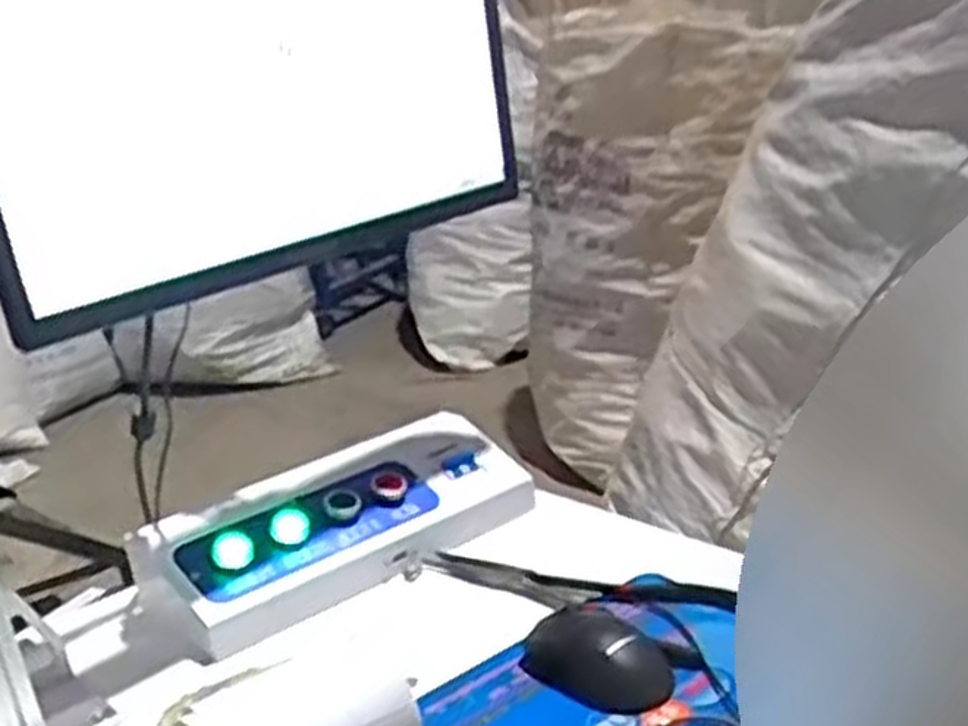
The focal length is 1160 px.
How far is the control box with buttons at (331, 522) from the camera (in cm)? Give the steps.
Endpoints: (141, 609), (517, 462)
Actual span: about 32.6 cm
Span in the image = sqrt((517 - 141)^2 + (609 - 462)^2) = 404 px
Distance = focal length * actual span / span in the image = 1160 * 32.6 / 404 = 93.6 cm
